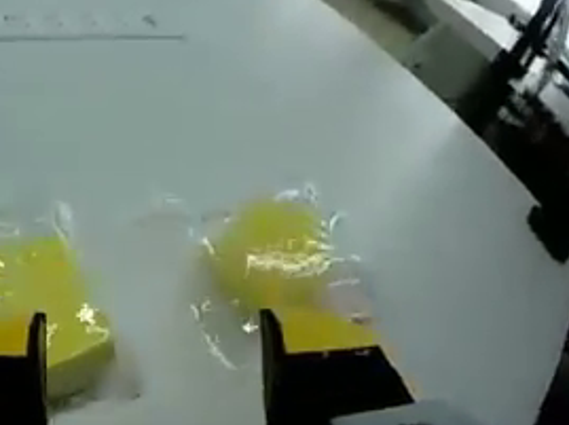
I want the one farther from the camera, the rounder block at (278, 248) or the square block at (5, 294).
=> The more distant is the rounder block.
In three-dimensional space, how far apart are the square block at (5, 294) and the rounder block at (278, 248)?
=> Just about 165mm.
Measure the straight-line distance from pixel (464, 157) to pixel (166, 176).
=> Somewhere around 487mm.
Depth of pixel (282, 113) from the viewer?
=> Close to 479mm.
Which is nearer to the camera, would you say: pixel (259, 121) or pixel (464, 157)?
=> pixel (259, 121)
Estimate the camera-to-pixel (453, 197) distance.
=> Depth: 543mm.
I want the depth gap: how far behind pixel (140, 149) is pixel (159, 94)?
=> Estimated 57mm.
